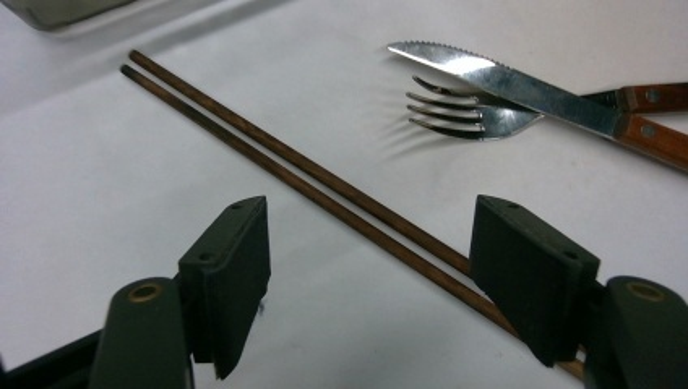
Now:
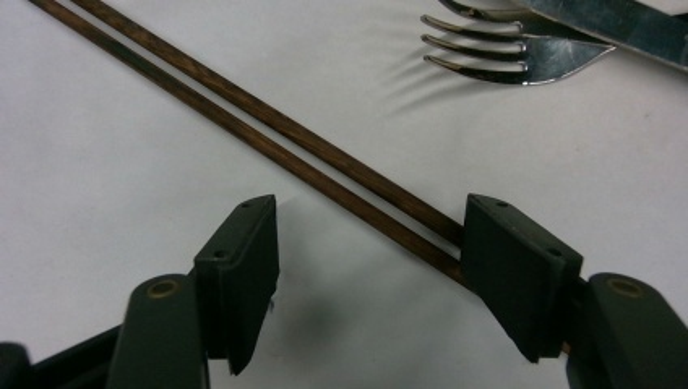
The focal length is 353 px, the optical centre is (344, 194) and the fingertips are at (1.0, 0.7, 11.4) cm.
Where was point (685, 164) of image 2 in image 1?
[604, 199]
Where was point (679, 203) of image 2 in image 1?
[603, 227]
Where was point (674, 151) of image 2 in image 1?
[595, 189]
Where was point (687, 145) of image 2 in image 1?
[604, 184]
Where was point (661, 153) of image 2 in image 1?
[586, 190]
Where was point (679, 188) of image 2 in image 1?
[602, 216]
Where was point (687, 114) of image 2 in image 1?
[601, 163]
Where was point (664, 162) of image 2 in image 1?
[589, 197]
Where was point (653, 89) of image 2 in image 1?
[575, 145]
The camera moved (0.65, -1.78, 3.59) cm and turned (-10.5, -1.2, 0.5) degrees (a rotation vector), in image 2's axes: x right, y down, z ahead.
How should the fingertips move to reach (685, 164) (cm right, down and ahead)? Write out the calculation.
Same point in image 1: (604, 199)
Lens distortion: small
With the camera's turn undone = (604, 199) rotated by (10.5, 1.2, -0.5) degrees = (619, 131)
Shift in x = 619 - 685 = -66 px
Pixels from centre = 619 - 344 = 275 px
Depth = (focal length · move right - pixels from centre · move ahead) / shift = (353 · 0.65 - 275 · 3.59) / (-66) = (229.45 - 987.25) / (-66) = -757.8 / (-66) = 11.5 cm
Right of the camera = (x - centre x) · depth / focal length = (685 - 344) · 11.5 / 353 = 11.1 cm
Down from the camera = (y - centre y) · depth / focal length = (164 - 194) · 11.5 / 353 = -1.0 cm
Offset = (right, down, depth) - fingertips = (11.1, -1.0, 11.5) - (1.0, 0.7, 11.4) = (10.1, -1.7, 0.1) cm
Between the fingers? no
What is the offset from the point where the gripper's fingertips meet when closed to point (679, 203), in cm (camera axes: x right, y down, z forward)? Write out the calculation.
Same point in image 1: (603, 227)
Lens distortion: small
With the camera's turn undone = (603, 227) rotated by (10.5, 1.2, -0.5) degrees = (615, 160)
Shift in x = 615 - 679 = -64 px
Pixels from centre = 615 - 344 = 271 px
Depth = (focal length · move right - pixels from centre · move ahead) / shift = (353 · 0.65 - 271 · 3.59) / (-64) = (229.45 - 972.89) / (-64) = -743.44 / (-64) = 11.6 cm
Right of the camera = (x - centre x) · depth / focal length = (679 - 344) · 11.6 / 353 = 11.0 cm
Down from the camera = (y - centre y) · depth / focal length = (203 - 194) · 11.6 / 353 = 0.3 cm
Offset = (right, down, depth) - fingertips = (11.0, 0.3, 11.6) - (1.0, 0.7, 11.4) = (10.0, -0.4, 0.2) cm
Between the fingers? no
